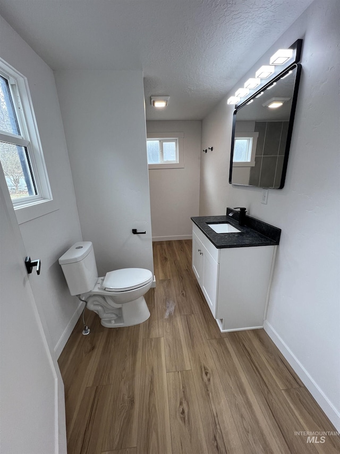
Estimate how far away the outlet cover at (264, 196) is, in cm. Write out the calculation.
Edges: (266, 189), (263, 204)
Actual size ~ 13.0 cm
Size in pixels = sqrt((266 - 263)**2 + (204 - 189)**2) = 15 px
Focal length ~ 180 px
Depth = focal length * actual size / size in pixels = 180 * 13.0 / 15 = 156.0 cm
